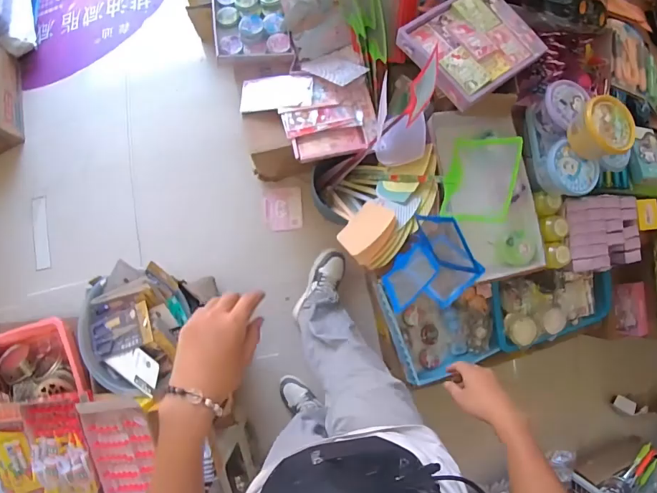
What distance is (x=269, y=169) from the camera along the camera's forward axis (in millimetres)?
1441

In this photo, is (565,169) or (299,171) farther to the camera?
(299,171)

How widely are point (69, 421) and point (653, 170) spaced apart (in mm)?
1725

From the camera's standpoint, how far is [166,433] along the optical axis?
0.39m

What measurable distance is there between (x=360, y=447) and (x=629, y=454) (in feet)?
5.67

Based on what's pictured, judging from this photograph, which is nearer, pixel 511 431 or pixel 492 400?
pixel 511 431

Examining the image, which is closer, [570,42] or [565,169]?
[565,169]

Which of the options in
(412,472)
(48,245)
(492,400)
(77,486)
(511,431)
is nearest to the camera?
(412,472)

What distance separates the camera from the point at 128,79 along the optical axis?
1.43 metres

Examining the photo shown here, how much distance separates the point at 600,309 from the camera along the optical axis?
1.25m

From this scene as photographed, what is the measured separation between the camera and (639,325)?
3.935ft

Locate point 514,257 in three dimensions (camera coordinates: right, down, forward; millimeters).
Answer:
(465, 21, 1041)

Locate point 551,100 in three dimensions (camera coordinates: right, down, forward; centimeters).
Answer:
(50.9, -35.1, 89.4)

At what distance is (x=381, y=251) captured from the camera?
1043 mm

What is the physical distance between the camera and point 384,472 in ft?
1.57

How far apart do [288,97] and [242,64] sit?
0.18 m

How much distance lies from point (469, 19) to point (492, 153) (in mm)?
348

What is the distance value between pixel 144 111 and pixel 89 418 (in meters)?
1.03

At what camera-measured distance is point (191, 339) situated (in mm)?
453

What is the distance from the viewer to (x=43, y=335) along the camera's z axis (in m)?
1.11

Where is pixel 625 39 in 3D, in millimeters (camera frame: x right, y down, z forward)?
(884, -659, 1011)

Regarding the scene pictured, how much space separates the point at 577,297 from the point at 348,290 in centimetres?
75.0

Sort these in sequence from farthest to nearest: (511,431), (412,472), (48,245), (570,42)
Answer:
(48,245) → (570,42) → (511,431) → (412,472)
